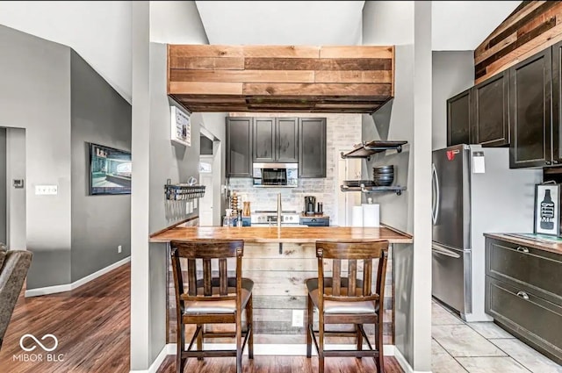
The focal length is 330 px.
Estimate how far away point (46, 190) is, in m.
3.95
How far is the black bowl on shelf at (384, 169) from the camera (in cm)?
254.1
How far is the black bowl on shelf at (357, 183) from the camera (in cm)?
307.8
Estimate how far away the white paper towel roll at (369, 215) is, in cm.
280.9
